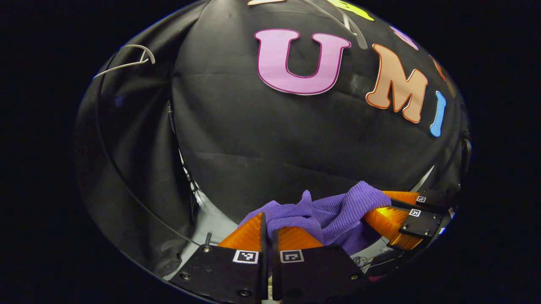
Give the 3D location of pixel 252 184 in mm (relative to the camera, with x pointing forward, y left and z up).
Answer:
(526, 74, -138)

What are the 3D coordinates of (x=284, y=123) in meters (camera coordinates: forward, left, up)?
(0.404, -0.043, 0.107)

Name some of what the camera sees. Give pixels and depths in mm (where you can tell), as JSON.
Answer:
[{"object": "black cloth wall", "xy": [296, 139], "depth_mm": 422}, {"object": "bare white hanger", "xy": [121, 67]}]

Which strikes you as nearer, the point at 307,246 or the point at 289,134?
the point at 307,246

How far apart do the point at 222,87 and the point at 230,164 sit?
1.051ft

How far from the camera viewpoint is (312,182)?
480mm

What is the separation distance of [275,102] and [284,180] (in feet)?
1.028

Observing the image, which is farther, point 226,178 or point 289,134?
point 226,178

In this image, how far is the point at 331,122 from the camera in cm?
37.4

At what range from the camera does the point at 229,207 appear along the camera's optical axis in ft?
2.106

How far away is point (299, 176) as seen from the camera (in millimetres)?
477

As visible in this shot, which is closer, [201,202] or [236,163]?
[236,163]

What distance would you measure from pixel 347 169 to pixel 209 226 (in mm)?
901

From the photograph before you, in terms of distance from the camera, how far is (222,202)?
24.93 inches

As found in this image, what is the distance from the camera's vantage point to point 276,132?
423mm

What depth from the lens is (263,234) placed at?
0.094 metres

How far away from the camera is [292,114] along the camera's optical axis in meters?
0.387

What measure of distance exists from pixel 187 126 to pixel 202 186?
345 millimetres
